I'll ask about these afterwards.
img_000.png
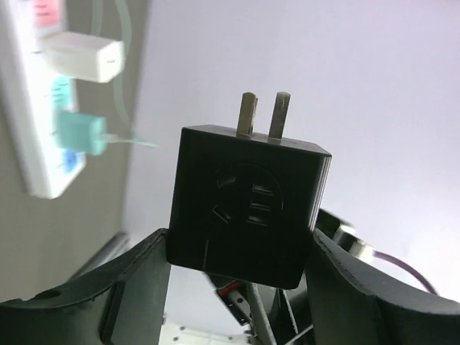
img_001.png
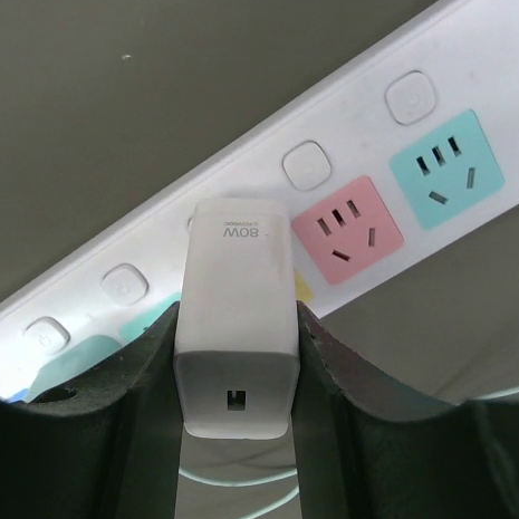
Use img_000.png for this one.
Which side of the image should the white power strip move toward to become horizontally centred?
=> right
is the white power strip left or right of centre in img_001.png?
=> right
